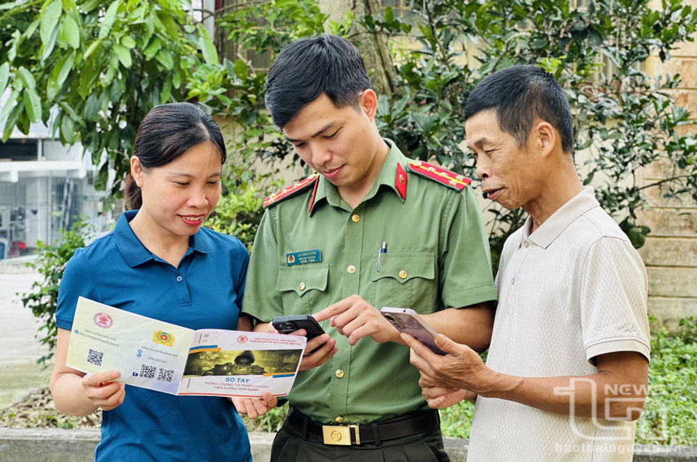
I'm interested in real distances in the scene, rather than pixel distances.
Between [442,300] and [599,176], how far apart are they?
512 cm

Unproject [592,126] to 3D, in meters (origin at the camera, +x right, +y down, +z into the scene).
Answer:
(1.55, -0.67, 4.61)

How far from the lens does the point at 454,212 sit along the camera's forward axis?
2.00m

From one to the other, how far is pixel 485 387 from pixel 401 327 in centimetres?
24

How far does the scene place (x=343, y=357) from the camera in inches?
78.2

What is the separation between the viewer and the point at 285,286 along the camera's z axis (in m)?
2.09

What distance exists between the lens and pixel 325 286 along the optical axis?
2.03 m

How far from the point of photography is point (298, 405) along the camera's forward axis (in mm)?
2055

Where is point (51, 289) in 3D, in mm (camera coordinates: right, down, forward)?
(-2074, 409, 5047)

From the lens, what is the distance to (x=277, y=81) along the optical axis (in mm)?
1938

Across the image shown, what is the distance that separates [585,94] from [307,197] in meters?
3.40

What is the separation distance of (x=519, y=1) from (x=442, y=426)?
8.60 feet

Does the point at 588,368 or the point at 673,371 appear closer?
the point at 588,368

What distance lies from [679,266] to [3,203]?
38.9ft

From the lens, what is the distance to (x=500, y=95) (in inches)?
70.5

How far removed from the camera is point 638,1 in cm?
436

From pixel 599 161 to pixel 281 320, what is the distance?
12.4ft

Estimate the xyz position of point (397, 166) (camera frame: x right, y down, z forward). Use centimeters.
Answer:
(14, -19, 208)

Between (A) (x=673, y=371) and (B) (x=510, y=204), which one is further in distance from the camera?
(A) (x=673, y=371)

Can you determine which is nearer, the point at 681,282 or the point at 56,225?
the point at 681,282

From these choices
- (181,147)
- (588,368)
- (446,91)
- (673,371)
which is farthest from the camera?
(673,371)

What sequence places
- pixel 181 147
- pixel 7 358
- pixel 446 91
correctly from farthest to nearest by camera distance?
pixel 7 358, pixel 446 91, pixel 181 147

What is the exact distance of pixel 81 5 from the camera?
13.4 ft
